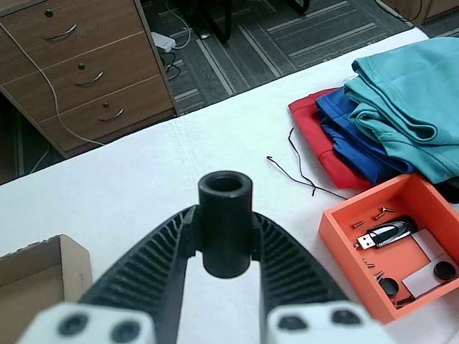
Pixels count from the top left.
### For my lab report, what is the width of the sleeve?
2.2 centimeters.

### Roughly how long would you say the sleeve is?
4.5 centimeters.

